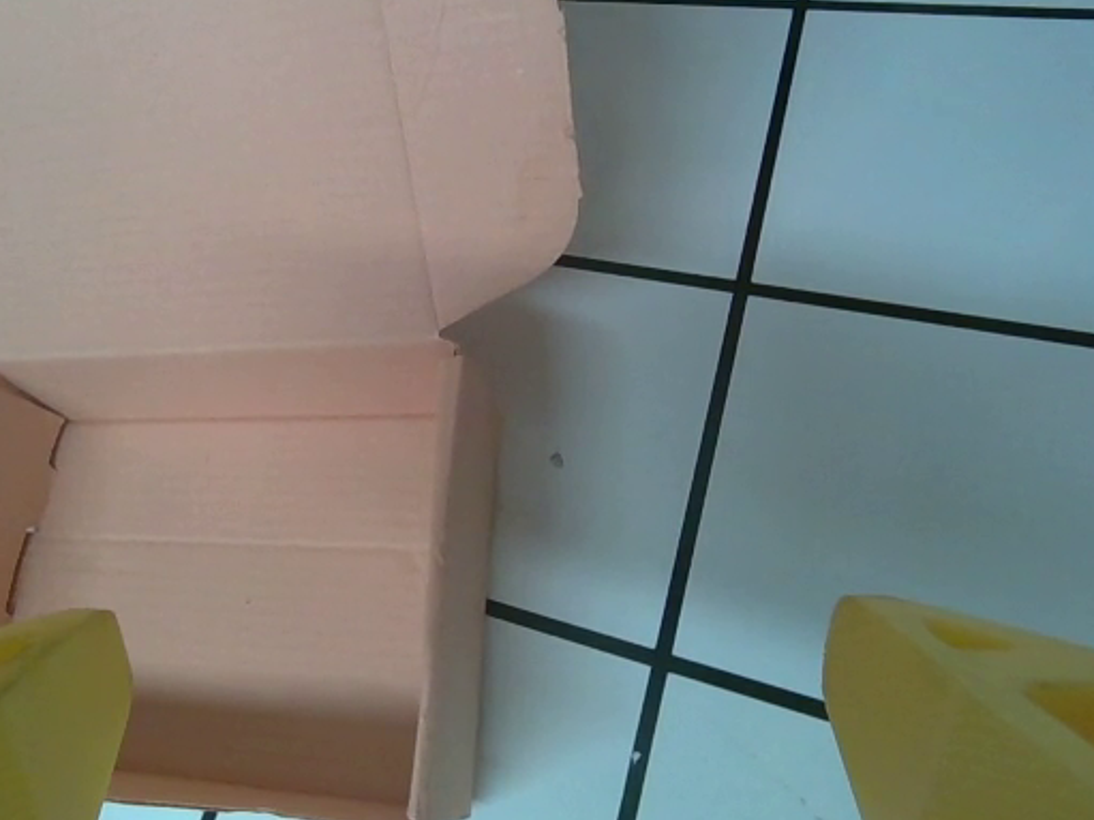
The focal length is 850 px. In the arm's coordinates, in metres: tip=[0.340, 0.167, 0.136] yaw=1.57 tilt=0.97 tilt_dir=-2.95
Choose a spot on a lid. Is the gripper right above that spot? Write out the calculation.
Lid: at (135, 135)
Where the gripper would land: (608, 714)
Gap right in the picture ≈ -0.089 m
Gap up in the picture ≈ 0.124 m
Picture right, in the arm's axes = (cos(yaw), sin(yaw)) = (cos(1.57), sin(1.57)) = (0.001, 1.000)
Picture up, in the arm's axes = (-sin(yaw), cos(yaw)) = (-1.000, 0.001)
Move = gap right × picture right + gap up × picture up = -0.089 × (0.001, 1.000) + 0.124 × (-1.000, 0.001) = (-0.124, -0.089) m
Goal = tip + move = (0.340, 0.167) + (-0.124, -0.089) = (0.216, 0.078) m
Length of the move = √((-0.124)² + (-0.089)²) = 0.153 m
Lined up (within 0.02 m)? 0.153 ≥ 0.02, so no
